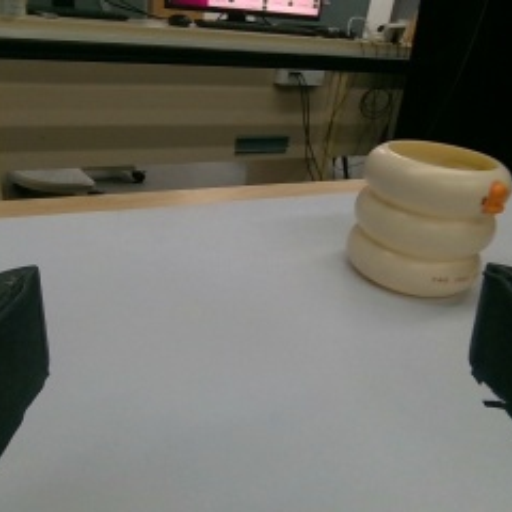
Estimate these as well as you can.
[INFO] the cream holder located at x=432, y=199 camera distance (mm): 310
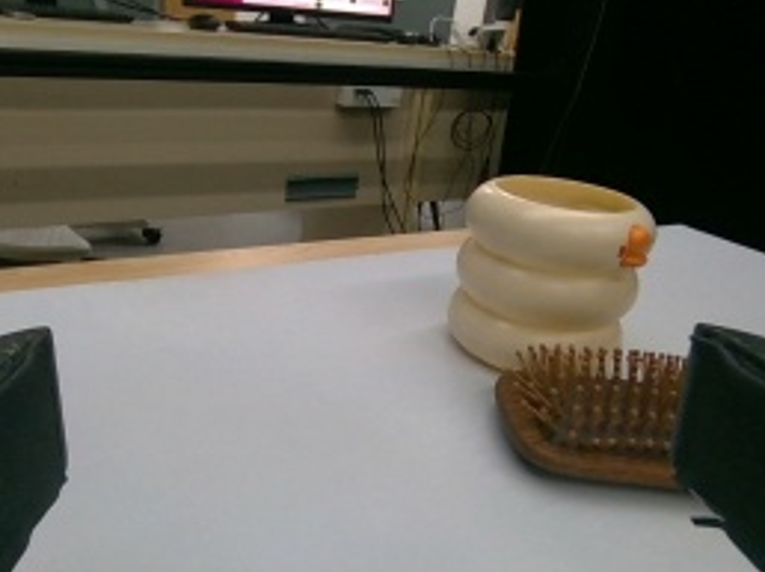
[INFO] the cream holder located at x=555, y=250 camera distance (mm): 330
